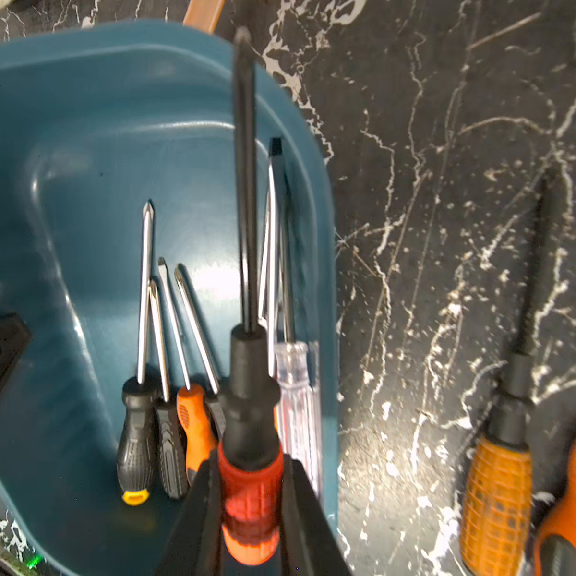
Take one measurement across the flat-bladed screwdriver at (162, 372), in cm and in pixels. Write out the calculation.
True size ~ 13.9 cm
Opposite edges: (153, 278), (176, 498)
Size in the image = sqrt((176 - 153)**2 + (498 - 278)**2) = 221 px
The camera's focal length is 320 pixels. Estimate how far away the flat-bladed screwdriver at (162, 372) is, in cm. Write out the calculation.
Depth = focal length * true size / size in the image = 320 * 13.9 / 221 = 20.1 cm
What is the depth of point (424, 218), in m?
0.174
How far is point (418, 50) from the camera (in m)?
0.166
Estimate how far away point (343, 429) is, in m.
0.204
